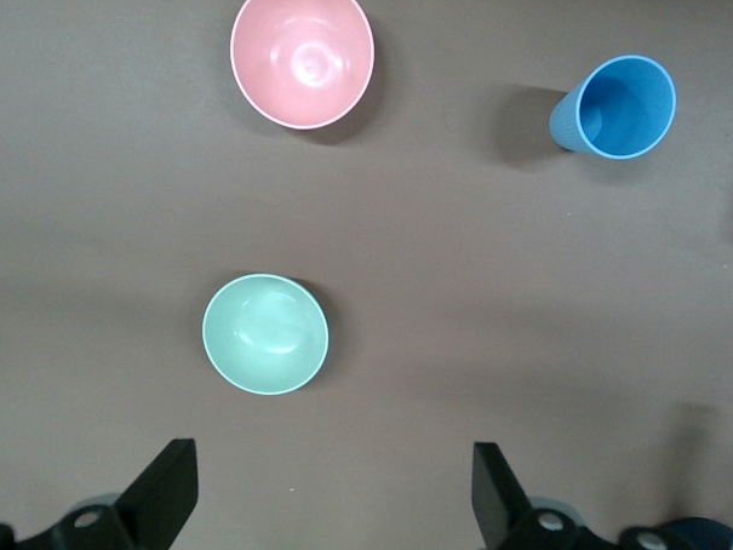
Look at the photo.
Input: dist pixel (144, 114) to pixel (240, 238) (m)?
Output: roughly 0.167 metres
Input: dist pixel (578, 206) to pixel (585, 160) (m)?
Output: roughly 0.049 metres
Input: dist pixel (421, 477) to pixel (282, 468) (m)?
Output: roughly 0.175 metres
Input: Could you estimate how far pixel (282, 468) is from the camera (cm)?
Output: 59.1 centimetres or so.
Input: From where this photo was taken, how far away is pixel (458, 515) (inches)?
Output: 23.3 inches, roughly.
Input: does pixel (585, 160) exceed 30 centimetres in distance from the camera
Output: Yes.
